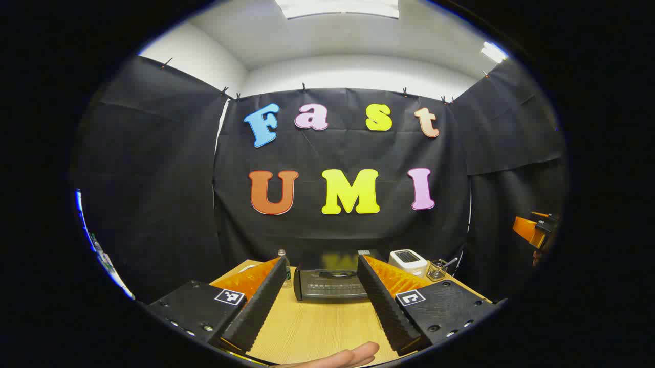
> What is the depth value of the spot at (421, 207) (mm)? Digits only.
860
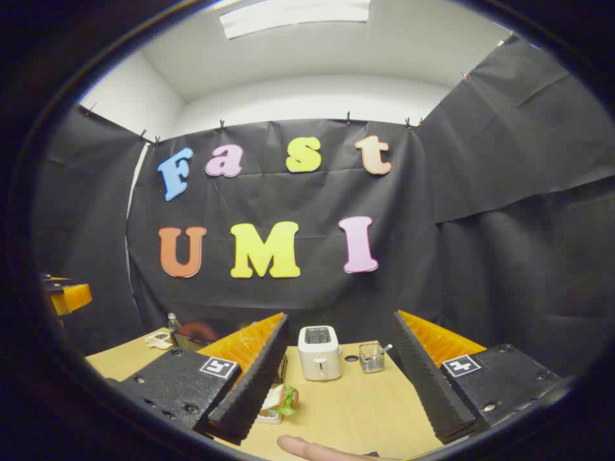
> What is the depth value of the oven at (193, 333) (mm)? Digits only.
565
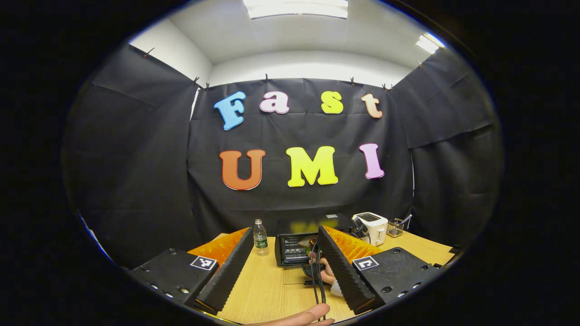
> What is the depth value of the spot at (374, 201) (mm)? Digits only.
882
